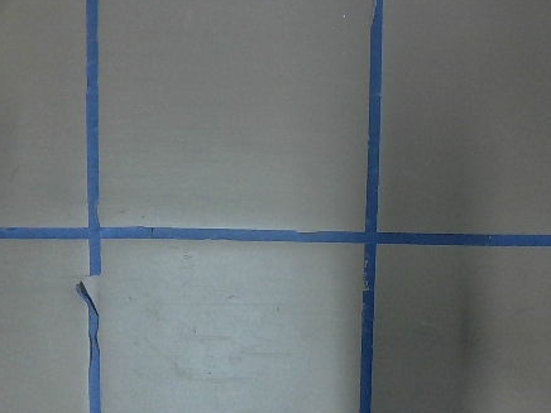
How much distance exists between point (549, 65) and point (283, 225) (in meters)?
0.260

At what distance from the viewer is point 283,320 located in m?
0.510

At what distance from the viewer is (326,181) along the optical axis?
50.3cm

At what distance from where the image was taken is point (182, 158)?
1.673 feet

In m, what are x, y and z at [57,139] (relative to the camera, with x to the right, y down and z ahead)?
(-0.188, -0.058, 0.516)

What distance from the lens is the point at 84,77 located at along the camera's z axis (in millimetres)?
512

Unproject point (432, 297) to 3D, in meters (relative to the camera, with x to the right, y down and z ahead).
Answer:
(0.136, 0.079, 0.501)

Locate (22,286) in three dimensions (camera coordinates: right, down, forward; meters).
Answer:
(-0.224, 0.071, 0.524)

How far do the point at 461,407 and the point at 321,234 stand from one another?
19.6 centimetres

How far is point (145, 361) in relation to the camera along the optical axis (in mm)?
519

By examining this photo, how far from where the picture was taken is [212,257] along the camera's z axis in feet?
1.679

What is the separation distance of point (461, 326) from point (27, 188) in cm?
39.7

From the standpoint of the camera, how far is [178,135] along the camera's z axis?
1.671 ft

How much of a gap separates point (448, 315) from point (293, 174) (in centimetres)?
18.1

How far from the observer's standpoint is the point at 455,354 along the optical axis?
19.76 inches

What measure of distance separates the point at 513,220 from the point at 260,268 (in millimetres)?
221

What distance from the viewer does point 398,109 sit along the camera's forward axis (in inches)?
19.54

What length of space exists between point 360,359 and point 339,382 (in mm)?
28
